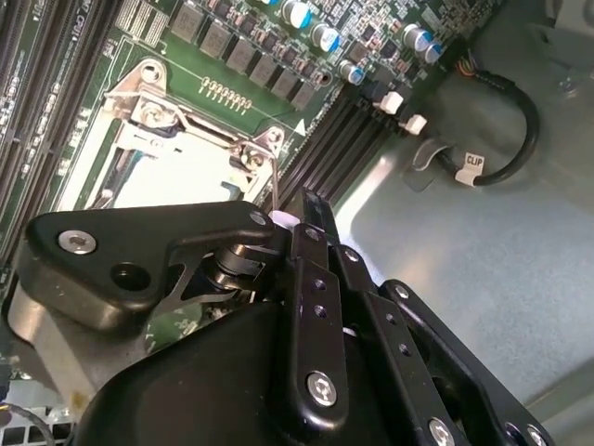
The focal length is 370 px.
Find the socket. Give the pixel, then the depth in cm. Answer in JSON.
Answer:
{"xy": [153, 116], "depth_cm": 13.4}

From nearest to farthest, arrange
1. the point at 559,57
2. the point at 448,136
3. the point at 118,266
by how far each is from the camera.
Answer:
the point at 118,266, the point at 559,57, the point at 448,136

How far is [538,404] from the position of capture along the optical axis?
0.410ft

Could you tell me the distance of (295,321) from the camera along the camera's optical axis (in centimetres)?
7.6

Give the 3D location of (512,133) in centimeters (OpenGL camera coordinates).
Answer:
(8.8, 3.6, -14.9)

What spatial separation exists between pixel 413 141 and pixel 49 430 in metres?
0.29

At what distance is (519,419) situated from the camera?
0.263 feet

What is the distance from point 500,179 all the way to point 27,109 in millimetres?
175

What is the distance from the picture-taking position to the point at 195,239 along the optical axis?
0.286 feet

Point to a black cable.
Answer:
(532, 136)

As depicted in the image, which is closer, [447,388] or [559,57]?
[447,388]

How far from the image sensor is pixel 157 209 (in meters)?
0.09

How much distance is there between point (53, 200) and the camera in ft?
0.47

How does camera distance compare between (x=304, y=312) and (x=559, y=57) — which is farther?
(x=559, y=57)

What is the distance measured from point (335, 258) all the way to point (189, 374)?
0.07 meters

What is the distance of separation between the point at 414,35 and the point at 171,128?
106mm

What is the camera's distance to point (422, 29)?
156 mm

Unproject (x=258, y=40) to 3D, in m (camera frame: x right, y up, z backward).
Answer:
(-0.014, 0.066, -0.133)

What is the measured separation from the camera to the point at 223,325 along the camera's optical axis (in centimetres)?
7.5
